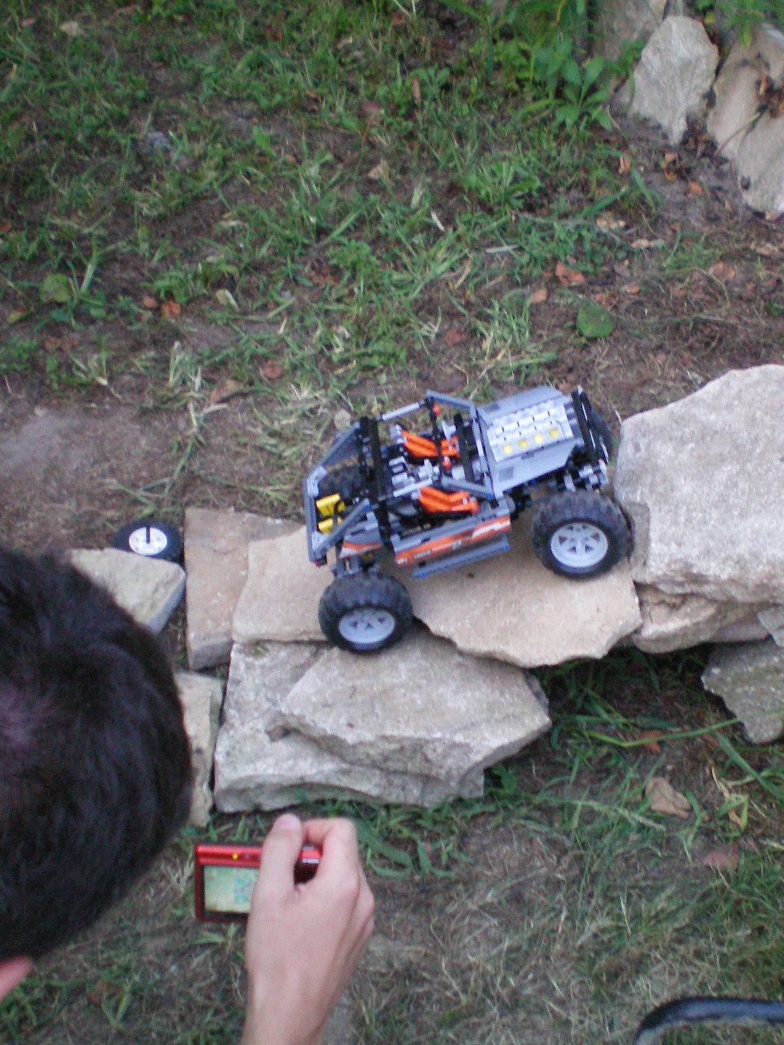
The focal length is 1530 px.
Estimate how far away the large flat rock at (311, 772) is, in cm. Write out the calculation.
Opposite edges: (214, 783), (482, 775)
Physical size ≈ 28.0 cm
Apparent size = √((482 − 214)² + (783 − 775)²) = 268 px
Depth = focal length × physical size ÷ apparent size = 1530 × 28.0 ÷ 268 = 159.9 cm
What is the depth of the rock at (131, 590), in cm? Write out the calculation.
Opposite edges: (70, 549), (162, 629)
Physical size ≈ 13.5 cm
Apparent size = √((162 − 70)² + (629 − 549)²) = 122 px
Depth = focal length × physical size ÷ apparent size = 1530 × 13.5 ÷ 122 = 169.3 cm
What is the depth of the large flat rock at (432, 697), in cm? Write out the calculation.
Opposite edges: (312, 665), (521, 748)
Physical size ≈ 22.9 cm
Apparent size = √((521 − 312)² + (748 − 665)²) = 225 px
Depth = focal length × physical size ÷ apparent size = 1530 × 22.9 ÷ 225 = 155.7 cm
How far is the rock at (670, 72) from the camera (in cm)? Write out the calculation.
Opposite edges: (699, 22), (650, 120)
Physical size ≈ 16.6 cm
Apparent size = √((699 − 650)² + (120 − 22)²) = 110 px
Depth = focal length × physical size ÷ apparent size = 1530 × 16.6 ÷ 110 = 230.9 cm
